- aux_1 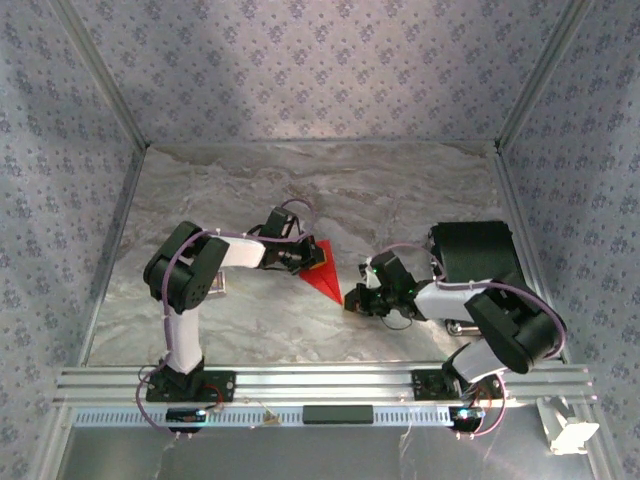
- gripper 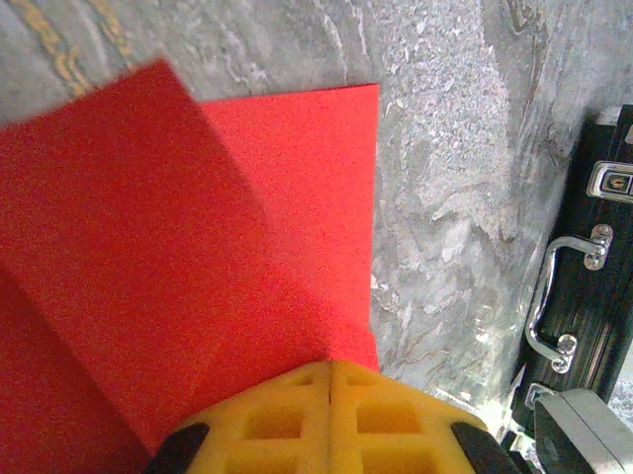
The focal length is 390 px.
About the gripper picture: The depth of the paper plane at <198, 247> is 6 cm.
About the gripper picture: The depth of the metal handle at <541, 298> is 32 cm.
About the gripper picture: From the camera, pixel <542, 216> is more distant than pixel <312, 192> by 19 cm.
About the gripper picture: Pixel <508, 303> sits 25 cm from the camera.
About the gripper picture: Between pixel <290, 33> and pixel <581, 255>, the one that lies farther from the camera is pixel <581, 255>.
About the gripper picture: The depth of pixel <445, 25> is 10 cm.
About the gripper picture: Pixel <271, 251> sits 7 cm from the camera.
